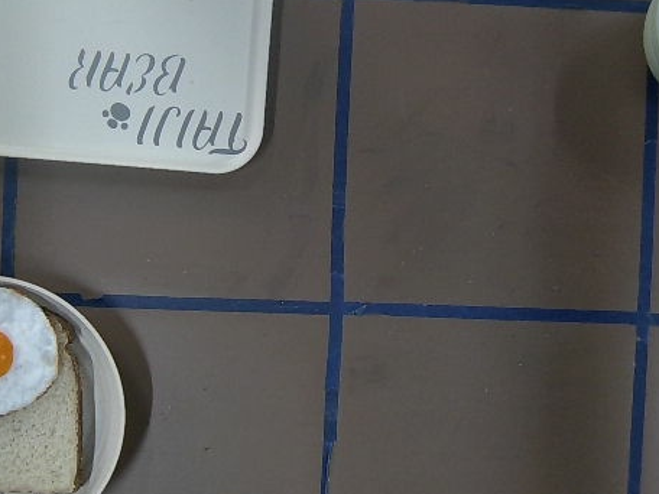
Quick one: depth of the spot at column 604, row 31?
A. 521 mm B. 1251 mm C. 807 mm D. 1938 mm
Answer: A
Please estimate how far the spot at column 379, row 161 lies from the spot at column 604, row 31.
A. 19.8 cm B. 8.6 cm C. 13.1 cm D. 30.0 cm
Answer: A
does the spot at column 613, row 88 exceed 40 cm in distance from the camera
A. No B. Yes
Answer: B
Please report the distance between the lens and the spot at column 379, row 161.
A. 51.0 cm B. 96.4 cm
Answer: A
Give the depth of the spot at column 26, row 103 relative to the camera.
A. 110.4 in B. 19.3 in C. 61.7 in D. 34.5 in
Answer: B
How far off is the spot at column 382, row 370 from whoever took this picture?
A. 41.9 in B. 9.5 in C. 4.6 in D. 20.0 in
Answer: D
